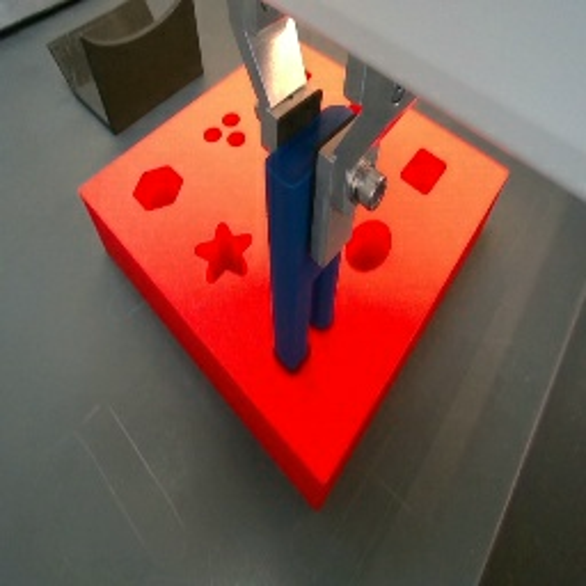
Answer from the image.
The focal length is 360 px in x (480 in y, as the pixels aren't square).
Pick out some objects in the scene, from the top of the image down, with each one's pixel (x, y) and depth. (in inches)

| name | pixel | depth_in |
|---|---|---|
| grey curved holder | [124, 62] | 13.3 |
| red shape sorter block | [181, 211] | 9.8 |

